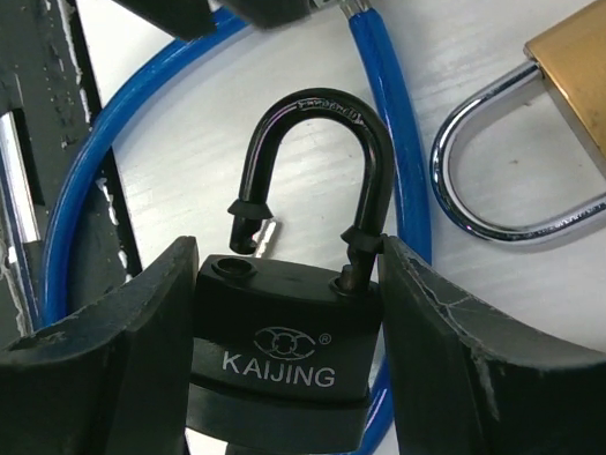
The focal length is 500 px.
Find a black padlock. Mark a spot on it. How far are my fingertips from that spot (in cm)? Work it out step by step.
Where the fingertips would meet: at (292, 246), depth ≈ 15.0 cm
Black padlock: at (287, 315), depth ≈ 12.9 cm
Forward = object depth - fingertip depth = 12.9 - 15.0 = -2.1 cm
Right of the fingertips ≈ -0.1 cm
Down from the fingertips ≈ 1.6 cm
Distance = √(forward² + right² + down²) = √((-2.1)² + (-0.1)² + 1.6²) = 2.6 cm
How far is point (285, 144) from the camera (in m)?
0.203
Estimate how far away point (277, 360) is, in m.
0.129
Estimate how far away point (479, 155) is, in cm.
17.7
